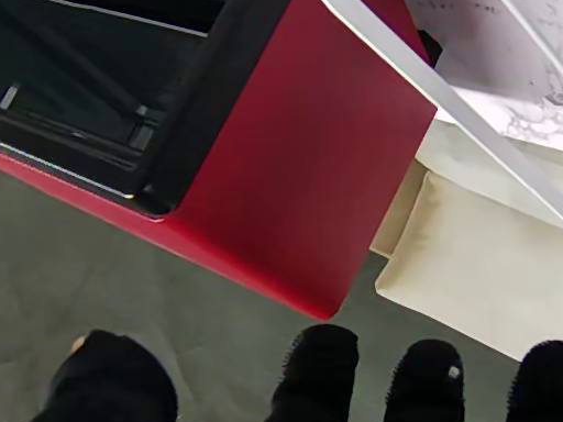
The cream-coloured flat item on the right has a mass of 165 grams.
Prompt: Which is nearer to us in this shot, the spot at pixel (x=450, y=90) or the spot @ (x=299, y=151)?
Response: spot at pixel (x=450, y=90)

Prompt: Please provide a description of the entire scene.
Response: A glossy red object with a black-framed dark section occupies the upper left and centre of the view, resting on a dark greenish-grey surface. To its right are a pale cream flat item, a white bar running diagonally, and a white area with grey marble-like markings. Black, rounded fingertips extend into the view from the bottom edge.

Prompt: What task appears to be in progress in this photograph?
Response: Possibly approaching a boxy object

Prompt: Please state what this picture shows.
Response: The picture shows a red and black boxy object on a dark greenish-grey surface, with a cream-coloured flat item beside it and black gripper fingers along the lower edge.

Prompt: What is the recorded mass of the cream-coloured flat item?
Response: 165 grams

